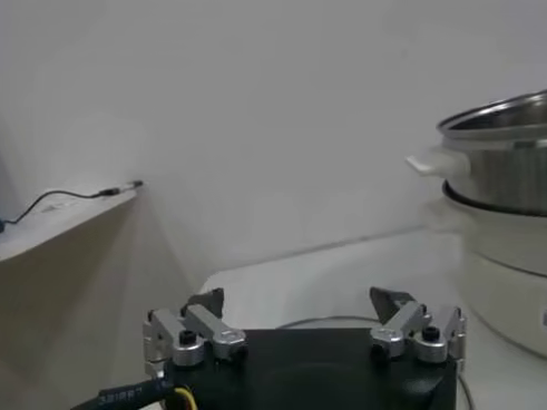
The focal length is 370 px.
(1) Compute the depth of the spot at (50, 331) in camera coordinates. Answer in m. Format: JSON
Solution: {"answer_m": 0.857}
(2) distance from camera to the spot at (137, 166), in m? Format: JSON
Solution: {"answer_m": 0.737}
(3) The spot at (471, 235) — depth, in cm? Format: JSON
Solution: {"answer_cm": 35.9}
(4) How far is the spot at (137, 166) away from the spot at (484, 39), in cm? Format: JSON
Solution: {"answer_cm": 67.3}
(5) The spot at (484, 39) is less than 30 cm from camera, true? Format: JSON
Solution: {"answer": false}
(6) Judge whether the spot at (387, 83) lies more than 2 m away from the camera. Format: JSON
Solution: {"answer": false}
